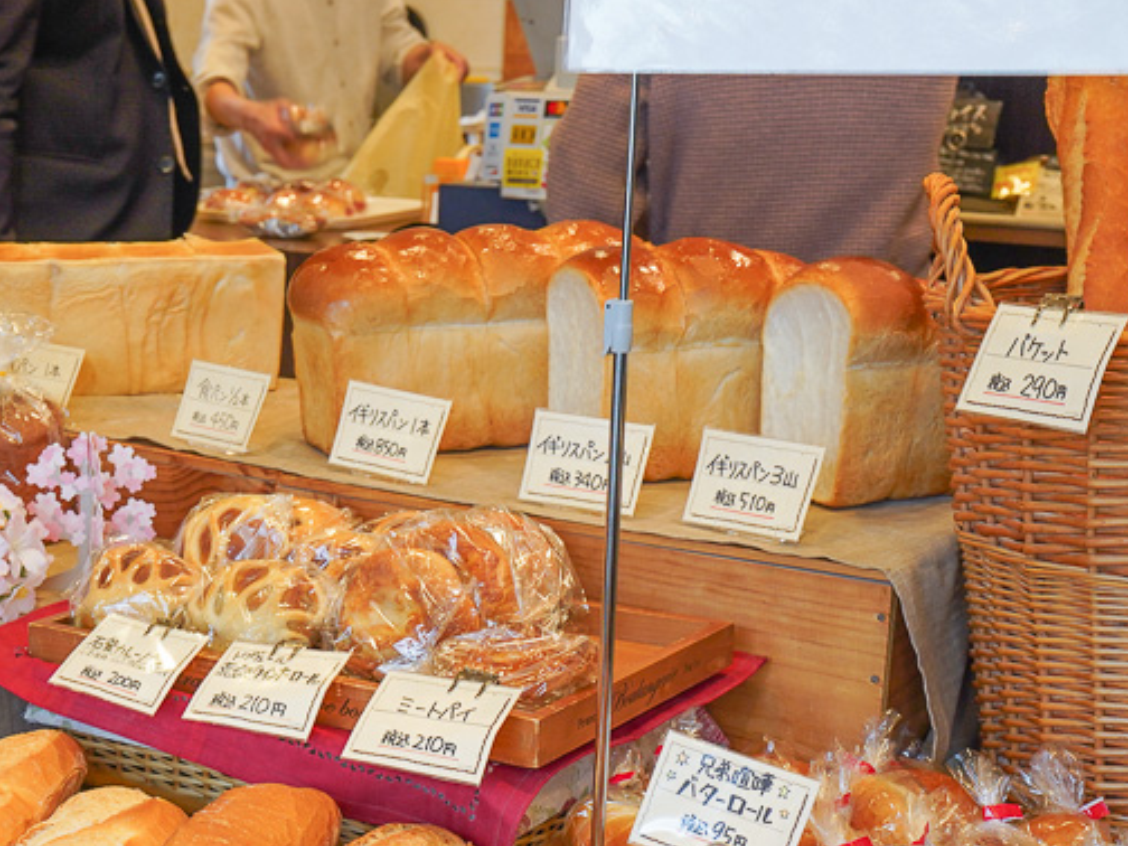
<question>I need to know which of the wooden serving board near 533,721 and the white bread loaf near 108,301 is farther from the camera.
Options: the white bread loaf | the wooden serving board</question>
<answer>the white bread loaf</answer>
